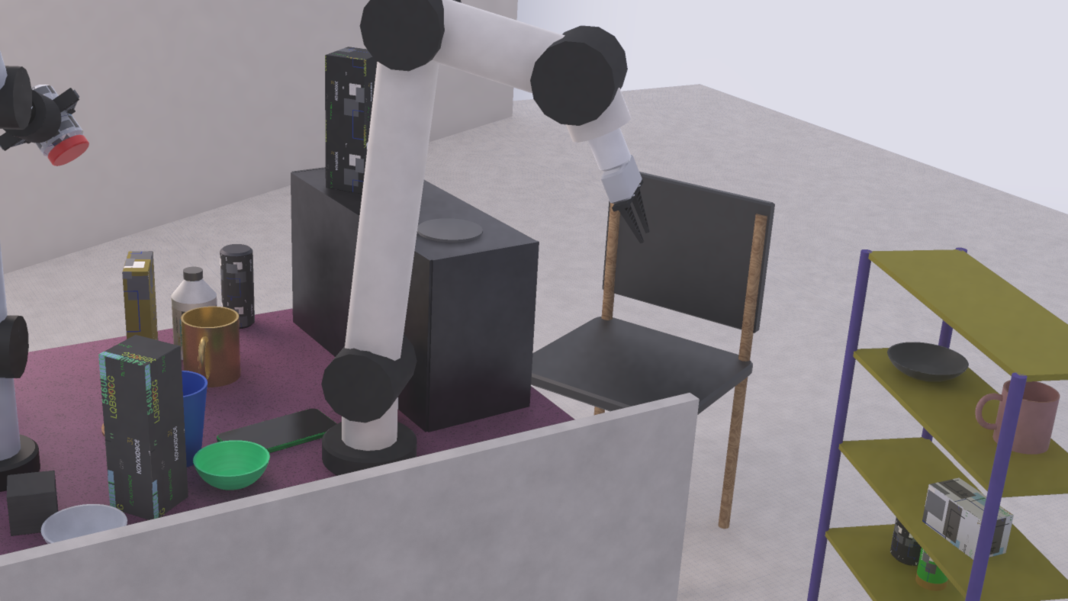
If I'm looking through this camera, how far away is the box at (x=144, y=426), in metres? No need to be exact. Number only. 1.6
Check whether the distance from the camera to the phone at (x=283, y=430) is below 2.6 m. yes
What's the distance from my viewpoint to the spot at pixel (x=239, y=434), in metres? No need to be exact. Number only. 1.9
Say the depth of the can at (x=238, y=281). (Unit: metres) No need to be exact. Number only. 2.2
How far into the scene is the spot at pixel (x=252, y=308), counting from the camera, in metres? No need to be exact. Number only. 2.2
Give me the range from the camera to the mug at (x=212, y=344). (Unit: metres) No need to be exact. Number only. 2.0
